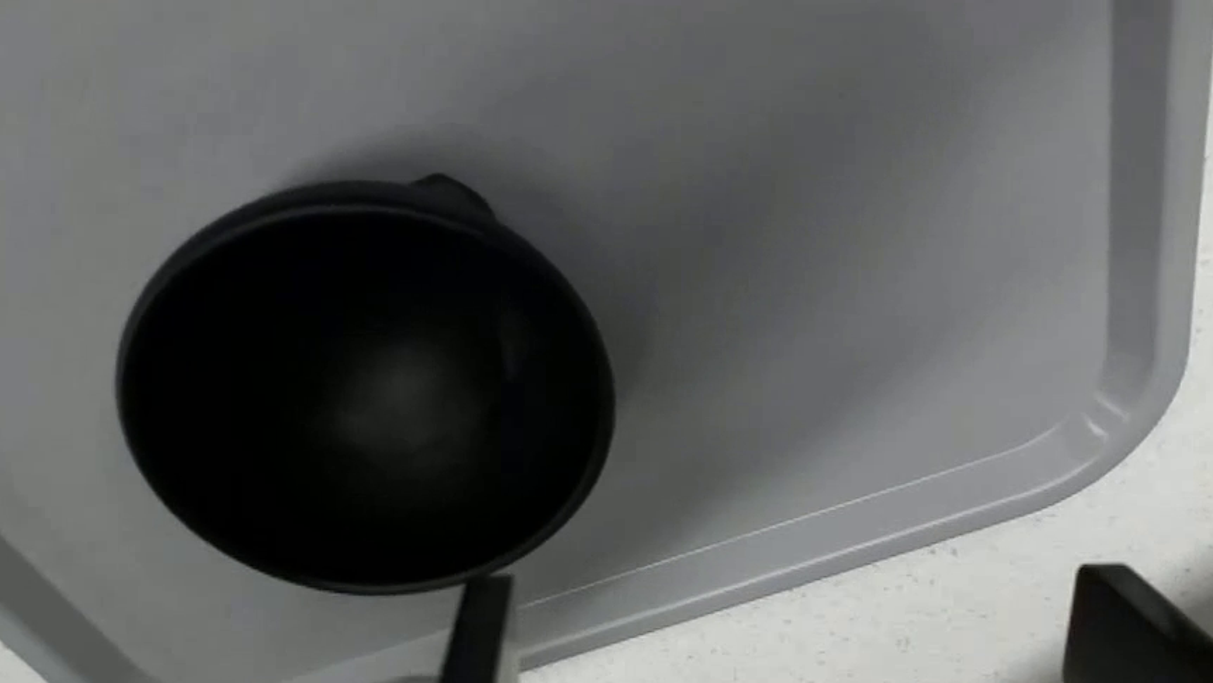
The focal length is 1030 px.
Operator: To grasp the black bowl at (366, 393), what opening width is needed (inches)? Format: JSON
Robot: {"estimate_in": 4.7}
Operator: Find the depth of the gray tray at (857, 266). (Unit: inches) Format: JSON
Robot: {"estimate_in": 12.6}
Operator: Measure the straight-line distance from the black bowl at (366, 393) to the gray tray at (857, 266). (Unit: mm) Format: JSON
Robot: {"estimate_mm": 156}
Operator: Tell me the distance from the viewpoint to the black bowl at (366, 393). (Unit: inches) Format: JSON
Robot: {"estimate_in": 11.0}
